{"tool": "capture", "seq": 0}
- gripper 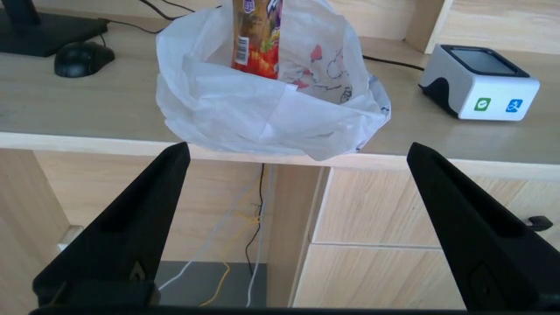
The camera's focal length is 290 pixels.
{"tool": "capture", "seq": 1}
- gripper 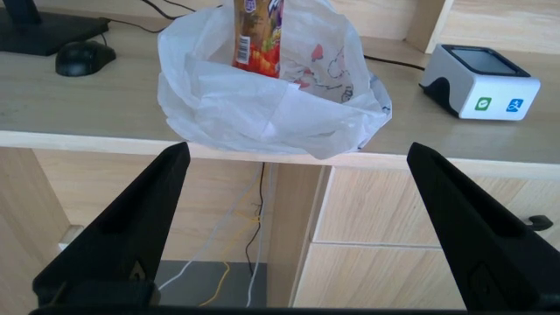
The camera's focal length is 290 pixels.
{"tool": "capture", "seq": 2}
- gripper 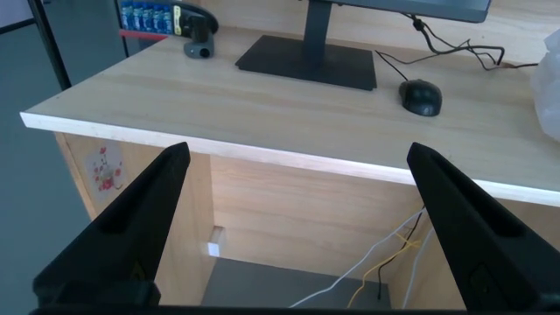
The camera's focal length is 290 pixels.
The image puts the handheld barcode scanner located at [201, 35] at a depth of 46.5cm.
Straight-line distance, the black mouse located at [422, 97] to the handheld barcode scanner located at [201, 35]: 35.6cm.
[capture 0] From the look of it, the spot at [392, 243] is 39.4cm from the camera.
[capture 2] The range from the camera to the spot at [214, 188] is 89.9cm.
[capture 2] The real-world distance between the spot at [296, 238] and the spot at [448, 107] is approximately 72.7cm.
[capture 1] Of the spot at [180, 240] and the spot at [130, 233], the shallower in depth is the spot at [130, 233].
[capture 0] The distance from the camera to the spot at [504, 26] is 64.7cm.
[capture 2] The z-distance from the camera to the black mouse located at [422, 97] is 37.0cm.
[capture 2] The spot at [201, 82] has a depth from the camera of 37.1cm.
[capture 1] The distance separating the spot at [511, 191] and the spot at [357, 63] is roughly 24.0cm.
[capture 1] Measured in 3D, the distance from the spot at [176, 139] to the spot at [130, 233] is 19.7cm.
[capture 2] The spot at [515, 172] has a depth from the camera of 28.3cm.
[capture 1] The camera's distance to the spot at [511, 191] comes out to 33.3cm.
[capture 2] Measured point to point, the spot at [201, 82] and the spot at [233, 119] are 10.6cm apart.
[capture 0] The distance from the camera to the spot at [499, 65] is 40.3cm.
